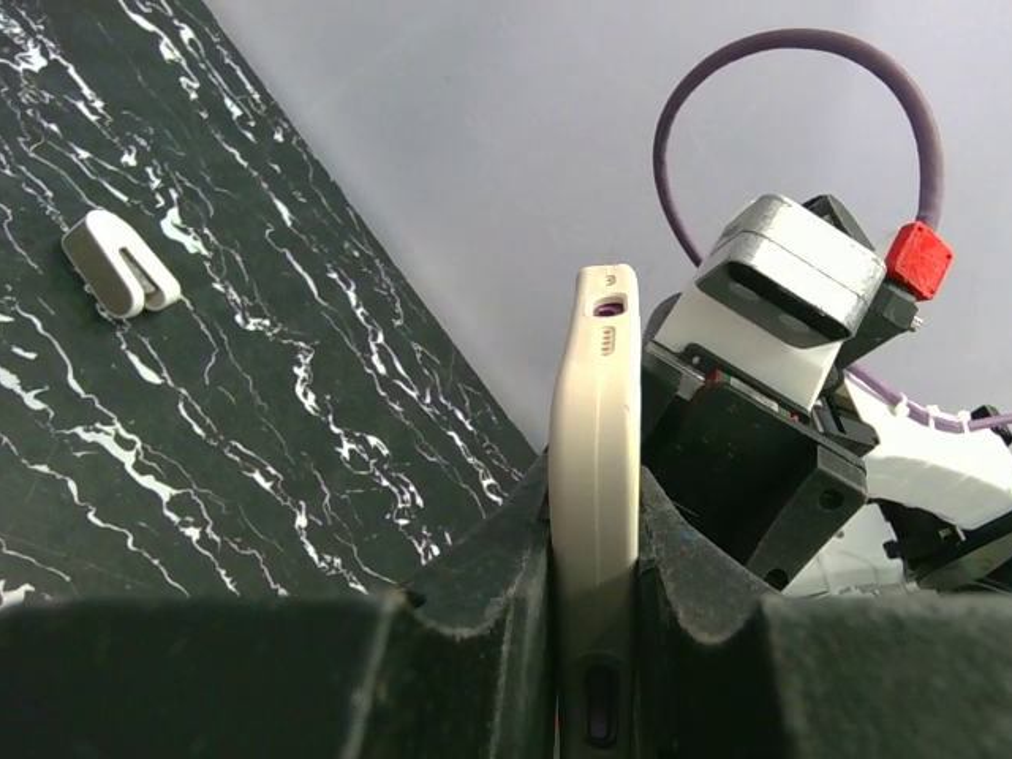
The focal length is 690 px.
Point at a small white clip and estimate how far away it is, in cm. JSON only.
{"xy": [120, 263], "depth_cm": 41.5}
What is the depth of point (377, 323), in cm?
66.5
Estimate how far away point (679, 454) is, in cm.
22.9
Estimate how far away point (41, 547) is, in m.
0.334
